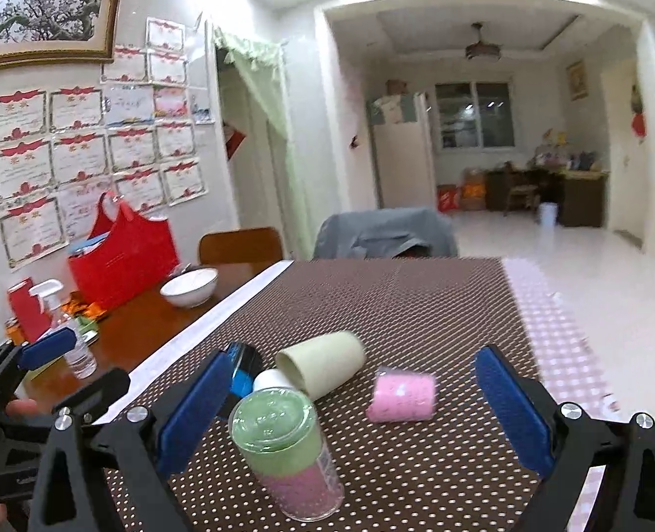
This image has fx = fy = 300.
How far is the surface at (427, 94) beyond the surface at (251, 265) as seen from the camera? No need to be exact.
About 3.1 m
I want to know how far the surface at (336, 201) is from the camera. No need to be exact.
About 2.5 m
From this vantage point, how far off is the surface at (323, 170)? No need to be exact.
About 2.5 m
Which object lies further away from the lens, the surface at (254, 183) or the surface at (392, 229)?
The surface at (254, 183)
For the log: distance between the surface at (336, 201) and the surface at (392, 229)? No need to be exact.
About 1.5 m
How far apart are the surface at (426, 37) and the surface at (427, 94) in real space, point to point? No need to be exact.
About 1.1 m
